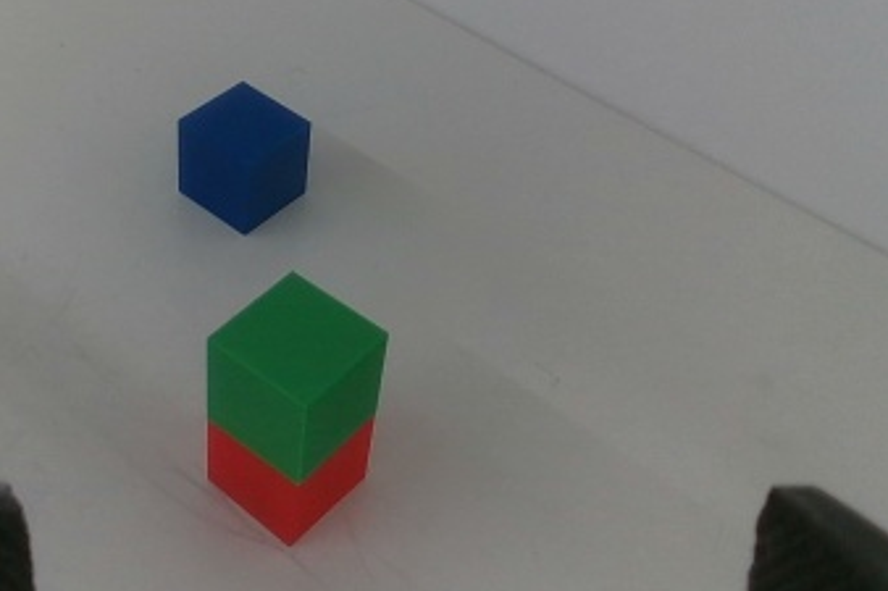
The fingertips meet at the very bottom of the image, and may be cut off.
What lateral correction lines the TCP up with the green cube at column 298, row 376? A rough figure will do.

0.02 metres to the left.

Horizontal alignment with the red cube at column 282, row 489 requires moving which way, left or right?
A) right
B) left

B

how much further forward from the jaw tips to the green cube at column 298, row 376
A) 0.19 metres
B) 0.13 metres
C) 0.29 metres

C

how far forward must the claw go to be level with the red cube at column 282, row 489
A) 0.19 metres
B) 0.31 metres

B

